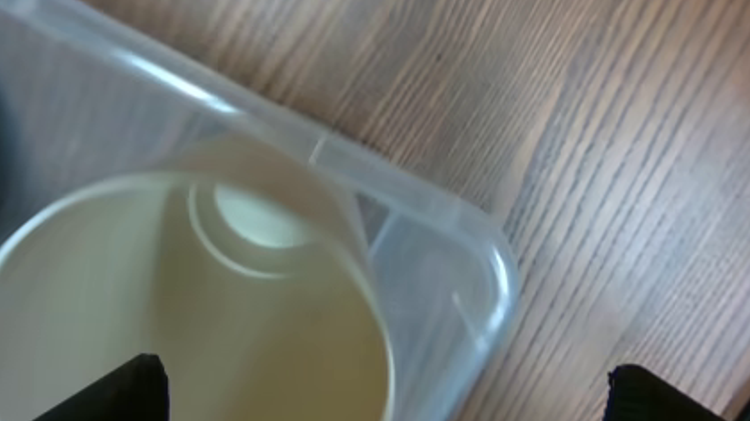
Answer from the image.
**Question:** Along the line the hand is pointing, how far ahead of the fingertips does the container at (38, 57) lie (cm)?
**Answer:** 19.6

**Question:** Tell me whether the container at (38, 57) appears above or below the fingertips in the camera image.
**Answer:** above

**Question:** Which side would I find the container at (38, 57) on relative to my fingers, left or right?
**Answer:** left

